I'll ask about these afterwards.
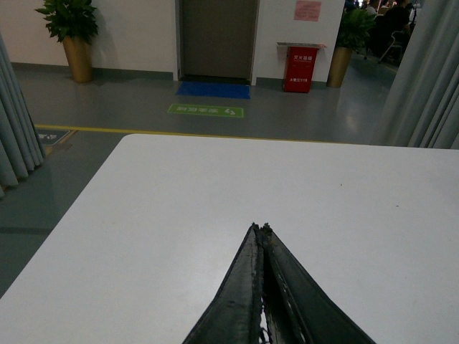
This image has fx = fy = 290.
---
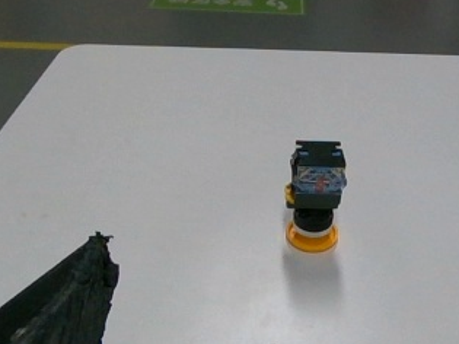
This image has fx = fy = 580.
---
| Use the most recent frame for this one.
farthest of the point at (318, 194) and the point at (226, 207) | The point at (226, 207) |
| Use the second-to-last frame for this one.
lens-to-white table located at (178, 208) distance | 0.465 m |
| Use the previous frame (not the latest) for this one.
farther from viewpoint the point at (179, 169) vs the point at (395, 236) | The point at (179, 169) |
